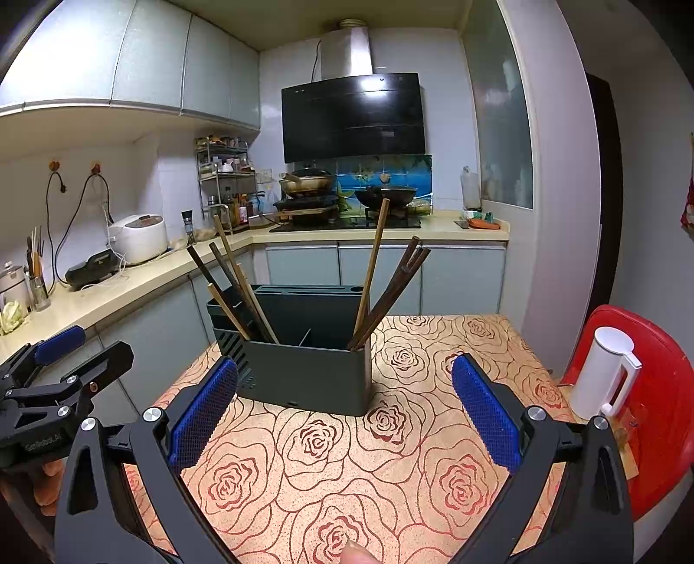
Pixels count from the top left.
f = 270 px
distance from camera to the spot at pixel 372,285 (m) = 1.19
Euclidean distance the spot at pixel 203,224 to the spot at pixel 233,293 (m) = 1.24
the spot at pixel 299,272 depth (m) = 1.25
depth order the spot at pixel 233,293 vs the spot at pixel 248,117 - farther = spot at pixel 248,117
viewer distance to the spot at pixel 192,187 (m) = 1.25
3D dist the spot at pixel 472,428 to the spot at pixel 248,117 (m) = 1.86
